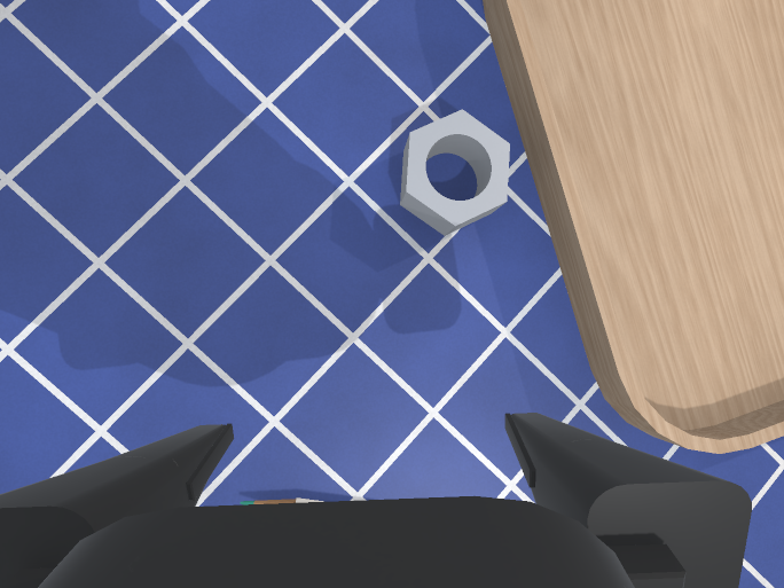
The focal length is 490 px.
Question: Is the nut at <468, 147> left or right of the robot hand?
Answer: right

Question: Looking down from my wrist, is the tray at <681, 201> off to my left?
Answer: no

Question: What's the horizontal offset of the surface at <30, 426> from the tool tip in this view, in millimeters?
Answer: left 106 mm

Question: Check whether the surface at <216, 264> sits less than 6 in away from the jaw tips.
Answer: yes

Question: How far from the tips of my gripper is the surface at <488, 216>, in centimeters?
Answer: about 8.8 cm

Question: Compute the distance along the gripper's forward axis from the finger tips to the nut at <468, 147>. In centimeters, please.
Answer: about 6.1 cm

